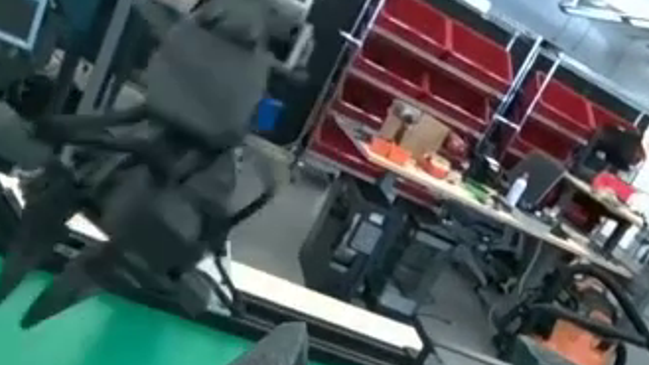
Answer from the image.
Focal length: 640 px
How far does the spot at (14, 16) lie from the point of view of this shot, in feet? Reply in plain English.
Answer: It's 7.3 feet away.
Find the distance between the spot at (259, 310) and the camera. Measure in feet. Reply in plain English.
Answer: I'd say 2.3 feet.
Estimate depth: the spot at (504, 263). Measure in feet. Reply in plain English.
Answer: Roughly 12.4 feet.
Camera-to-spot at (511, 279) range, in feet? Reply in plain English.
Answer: It's 12.0 feet away.
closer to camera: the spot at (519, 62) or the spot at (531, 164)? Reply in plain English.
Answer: The spot at (531, 164) is in front.
